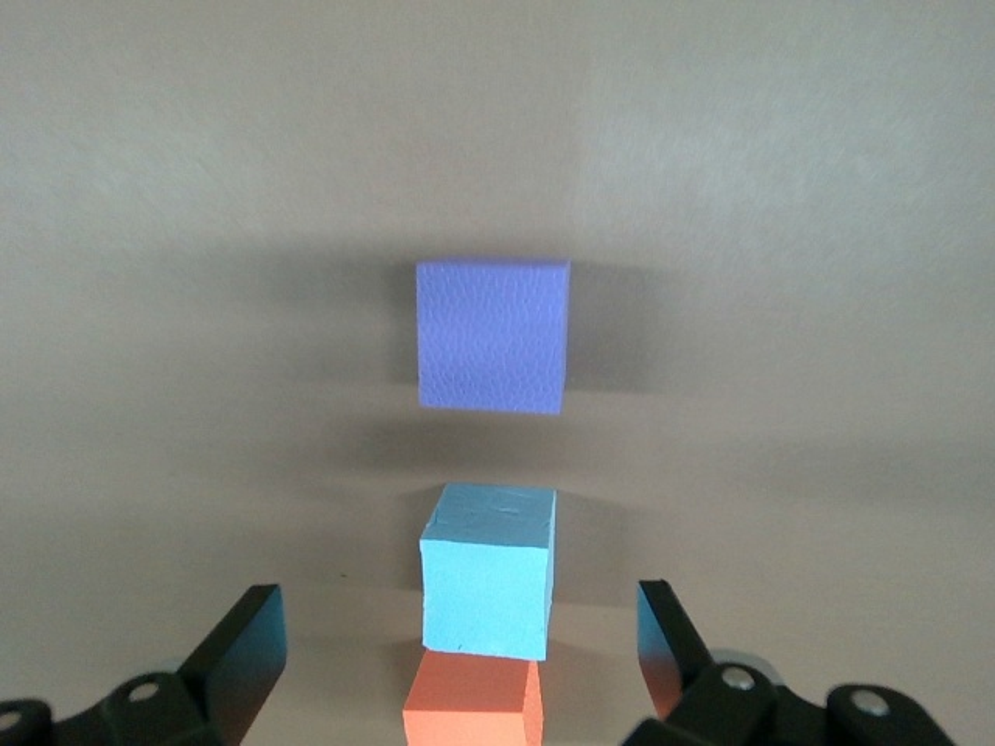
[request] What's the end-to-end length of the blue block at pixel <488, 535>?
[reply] 8.3 centimetres
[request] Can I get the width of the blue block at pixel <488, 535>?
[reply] 5.9 centimetres
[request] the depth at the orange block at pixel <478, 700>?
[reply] 30.0 centimetres
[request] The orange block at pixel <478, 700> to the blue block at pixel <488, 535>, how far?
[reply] 9.3 centimetres
